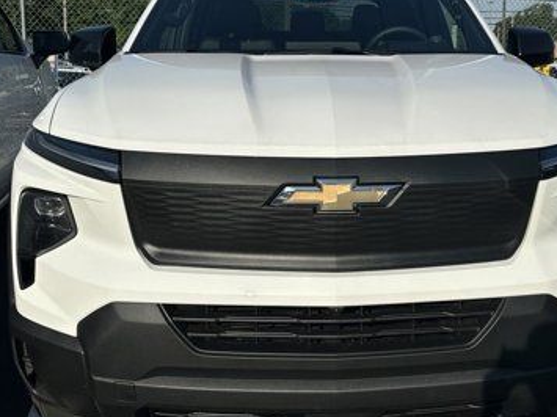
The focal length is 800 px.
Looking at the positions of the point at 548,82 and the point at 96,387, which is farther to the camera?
the point at 548,82

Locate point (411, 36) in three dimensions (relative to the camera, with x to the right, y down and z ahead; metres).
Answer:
(0.62, -0.80, 3.62)

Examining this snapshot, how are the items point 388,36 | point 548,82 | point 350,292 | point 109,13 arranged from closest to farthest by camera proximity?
point 350,292 < point 548,82 < point 388,36 < point 109,13

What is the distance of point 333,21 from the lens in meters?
3.72

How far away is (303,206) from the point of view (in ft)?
7.04

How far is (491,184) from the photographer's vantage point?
2186 millimetres

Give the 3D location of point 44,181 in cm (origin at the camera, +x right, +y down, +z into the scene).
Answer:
(-65, -8, 228)

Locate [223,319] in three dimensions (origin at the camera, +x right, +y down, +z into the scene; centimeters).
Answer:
(-14, 29, 218)

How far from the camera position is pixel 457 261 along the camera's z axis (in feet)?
7.24

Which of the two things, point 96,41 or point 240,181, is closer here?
point 240,181

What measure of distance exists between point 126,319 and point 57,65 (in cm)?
891

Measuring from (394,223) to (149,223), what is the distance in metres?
0.67

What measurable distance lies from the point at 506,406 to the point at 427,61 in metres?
1.41

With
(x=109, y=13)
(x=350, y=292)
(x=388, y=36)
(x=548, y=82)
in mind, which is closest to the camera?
(x=350, y=292)

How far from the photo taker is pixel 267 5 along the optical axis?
12.4 ft

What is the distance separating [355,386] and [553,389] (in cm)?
58

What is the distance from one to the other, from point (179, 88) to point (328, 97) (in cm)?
49

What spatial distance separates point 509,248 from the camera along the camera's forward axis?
2228 millimetres

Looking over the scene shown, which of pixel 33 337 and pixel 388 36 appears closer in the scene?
pixel 33 337

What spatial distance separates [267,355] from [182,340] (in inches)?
9.0

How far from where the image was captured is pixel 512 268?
2201mm

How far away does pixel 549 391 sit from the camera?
2.26 m

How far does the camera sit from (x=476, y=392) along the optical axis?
2188mm
